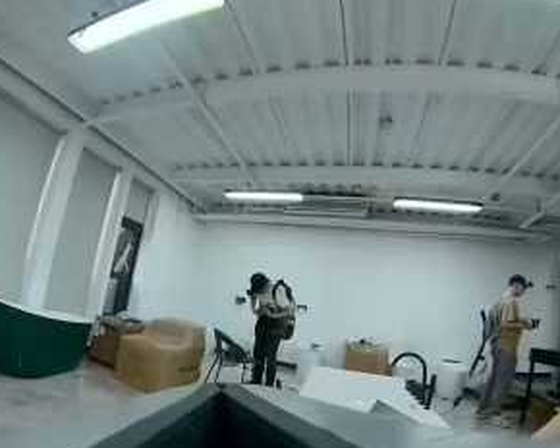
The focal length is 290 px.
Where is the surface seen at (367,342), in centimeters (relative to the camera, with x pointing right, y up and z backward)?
(138.8, -178.9, -428.8)

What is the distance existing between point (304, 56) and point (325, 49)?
18.3 cm

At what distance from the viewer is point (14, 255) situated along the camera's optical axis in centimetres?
220.6

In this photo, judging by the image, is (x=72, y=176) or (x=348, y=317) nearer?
(x=72, y=176)

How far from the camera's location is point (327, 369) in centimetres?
216.7

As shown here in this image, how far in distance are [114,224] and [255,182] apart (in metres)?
2.084

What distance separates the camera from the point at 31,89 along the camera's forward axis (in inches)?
85.09

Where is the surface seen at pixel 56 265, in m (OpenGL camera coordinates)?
(-2.572, -0.467, -2.744)

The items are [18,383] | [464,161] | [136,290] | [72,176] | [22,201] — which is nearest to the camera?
[18,383]

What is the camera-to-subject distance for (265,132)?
10.964ft

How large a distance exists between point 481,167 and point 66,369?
205.88 inches

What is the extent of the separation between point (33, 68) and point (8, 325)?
2404 millimetres

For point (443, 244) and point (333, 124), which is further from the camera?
point (443, 244)

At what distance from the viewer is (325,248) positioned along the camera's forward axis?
4.944 metres

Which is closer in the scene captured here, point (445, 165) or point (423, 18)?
point (423, 18)

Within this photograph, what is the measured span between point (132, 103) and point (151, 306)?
307.5 cm

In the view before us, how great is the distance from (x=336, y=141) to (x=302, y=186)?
1.421 metres

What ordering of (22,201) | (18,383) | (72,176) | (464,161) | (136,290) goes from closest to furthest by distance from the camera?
(18,383), (22,201), (72,176), (464,161), (136,290)

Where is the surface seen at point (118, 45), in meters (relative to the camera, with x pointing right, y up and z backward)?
(-1.298, 1.563, -2.032)

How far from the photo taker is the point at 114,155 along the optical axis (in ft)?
11.362

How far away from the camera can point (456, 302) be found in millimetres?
4496

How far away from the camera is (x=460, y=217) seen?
481.7 centimetres

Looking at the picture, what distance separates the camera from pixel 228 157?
13.069 feet
